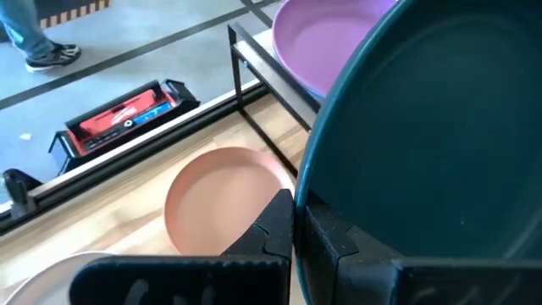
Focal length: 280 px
The spot at pixel 15,100 or the spot at pixel 48,194: which one is nearer the camera?
the spot at pixel 48,194
Tell me the distance from the camera to the spot at pixel 141,169.
about 42.2 cm
Which is at less depth: the spot at pixel 106,135 or the spot at pixel 470,24?
the spot at pixel 470,24
